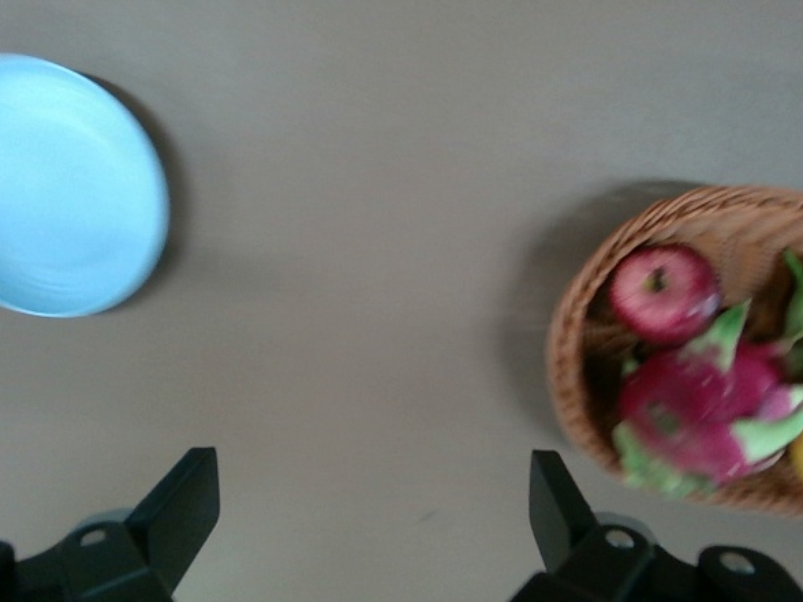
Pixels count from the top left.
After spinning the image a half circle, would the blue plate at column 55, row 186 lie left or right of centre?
right

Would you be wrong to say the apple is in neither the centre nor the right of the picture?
yes

